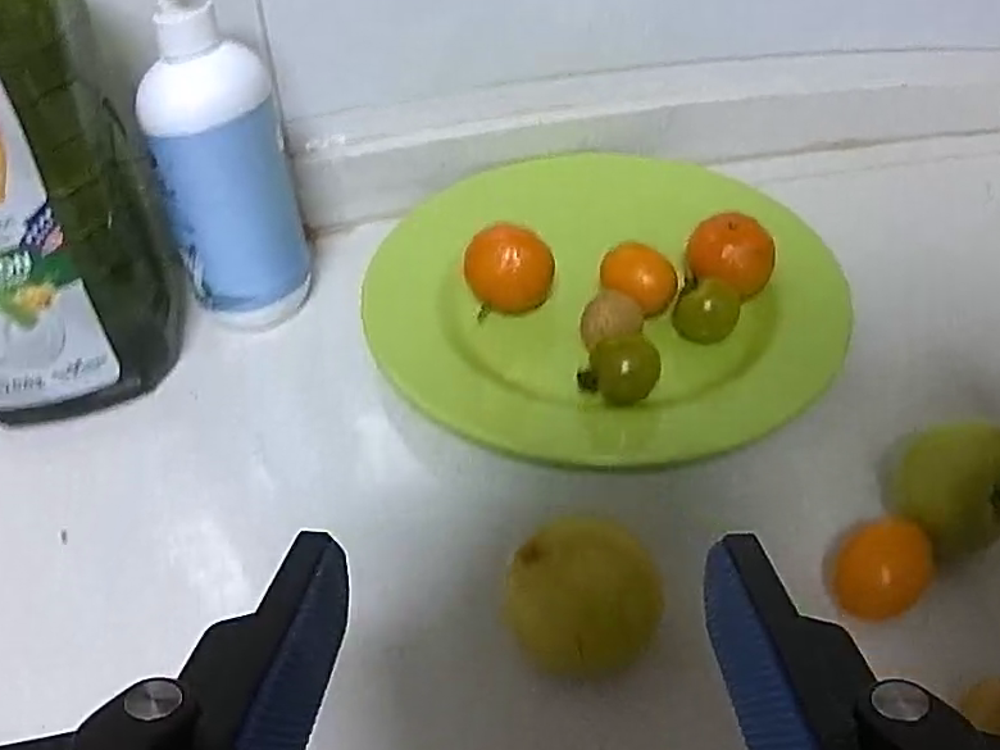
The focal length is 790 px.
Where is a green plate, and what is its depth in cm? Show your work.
Position in the image: (495, 377)
Edge pixels: (363, 310), (850, 310)
Apparent size = 850 − 363 = 487 px
Physical size ≈ 21.9 cm
Depth = focal length × physical size ÷ apparent size = 790 × 21.9 ÷ 487 = 35.5 cm
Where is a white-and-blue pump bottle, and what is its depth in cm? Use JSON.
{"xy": [203, 100], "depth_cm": 28.8}
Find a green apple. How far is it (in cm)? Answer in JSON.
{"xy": [958, 476], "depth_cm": 23.5}
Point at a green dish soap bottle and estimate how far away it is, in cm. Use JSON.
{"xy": [10, 192], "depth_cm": 24.8}
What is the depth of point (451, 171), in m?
0.428
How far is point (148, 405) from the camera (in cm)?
33.4
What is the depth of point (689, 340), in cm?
34.3
